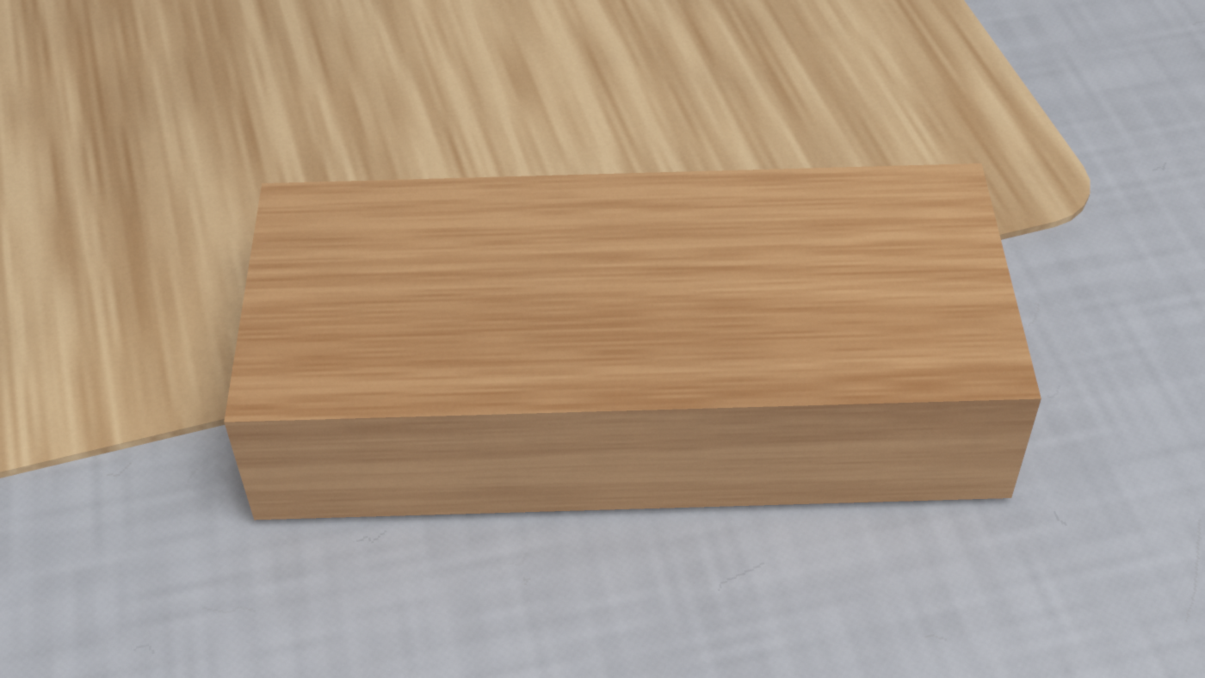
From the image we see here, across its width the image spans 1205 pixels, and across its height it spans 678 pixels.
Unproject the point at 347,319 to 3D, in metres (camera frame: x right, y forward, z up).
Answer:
(-0.038, 0.246, 0.003)

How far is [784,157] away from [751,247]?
53 mm

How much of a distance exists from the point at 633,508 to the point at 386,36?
12.4 centimetres

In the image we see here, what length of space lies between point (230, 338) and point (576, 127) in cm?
7.7

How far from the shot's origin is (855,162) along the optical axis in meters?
0.302

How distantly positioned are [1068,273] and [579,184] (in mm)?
88

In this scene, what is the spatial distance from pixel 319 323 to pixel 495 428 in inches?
1.26

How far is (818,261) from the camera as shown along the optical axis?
0.827ft

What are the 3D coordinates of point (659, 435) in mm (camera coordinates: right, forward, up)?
(8, 238, -14)

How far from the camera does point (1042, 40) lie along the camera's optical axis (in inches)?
12.83

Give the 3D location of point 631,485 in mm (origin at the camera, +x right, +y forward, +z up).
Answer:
(4, 248, -22)

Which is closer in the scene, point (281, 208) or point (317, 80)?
point (281, 208)

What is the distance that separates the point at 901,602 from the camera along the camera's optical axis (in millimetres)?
242

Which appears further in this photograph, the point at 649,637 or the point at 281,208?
the point at 281,208

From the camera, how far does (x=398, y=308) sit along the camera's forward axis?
0.811 feet

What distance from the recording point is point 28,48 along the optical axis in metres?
0.326

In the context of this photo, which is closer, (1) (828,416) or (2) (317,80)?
(1) (828,416)

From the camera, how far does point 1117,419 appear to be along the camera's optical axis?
0.866ft

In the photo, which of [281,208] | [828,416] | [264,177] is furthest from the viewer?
[264,177]

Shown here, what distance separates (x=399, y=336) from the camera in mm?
243

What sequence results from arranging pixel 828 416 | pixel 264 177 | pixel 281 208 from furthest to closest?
pixel 264 177 → pixel 281 208 → pixel 828 416

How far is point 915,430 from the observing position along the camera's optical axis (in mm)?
239

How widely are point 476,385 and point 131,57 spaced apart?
5.14 inches
